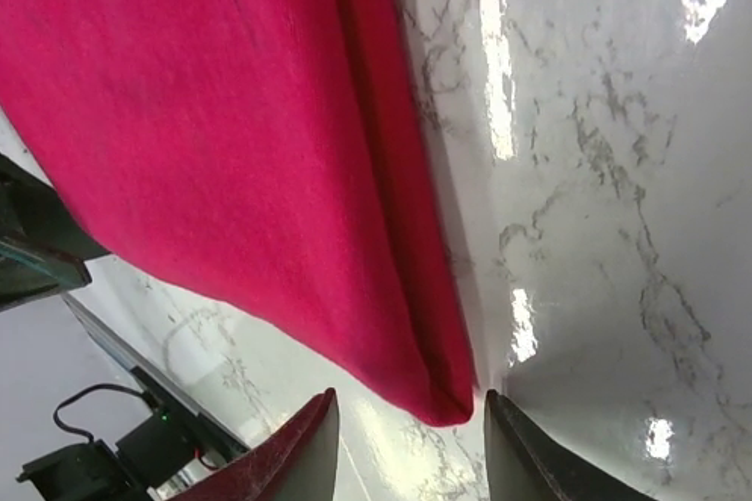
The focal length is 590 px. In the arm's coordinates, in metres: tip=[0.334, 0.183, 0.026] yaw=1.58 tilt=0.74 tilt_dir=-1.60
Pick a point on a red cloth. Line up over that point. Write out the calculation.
Red cloth: at (217, 115)
Where the gripper would land: (410, 407)
Gap right in the picture ≈ -0.059 m
Gap up in the picture ≈ 0.057 m
Picture right, in the arm's axes = (cos(yaw), sin(yaw)) = (cos(1.58), sin(1.58)) = (-0.009, 1.000)
Picture up, in the arm's axes = (-sin(yaw), cos(yaw)) = (-1.000, -0.009)
Move = gap right × picture right + gap up × picture up = -0.059 × (-0.009, 1.000) + 0.057 × (-1.000, -0.009) = (-0.056, -0.060) m
Goal = tip + move = (0.334, 0.183) + (-0.056, -0.060) = (0.278, 0.123) m
Length of the move = √((-0.056)² + (-0.060)²) = 0.082 m
Lined up before moving (within 0.02 m)? 0.082 ≥ 0.02, so no
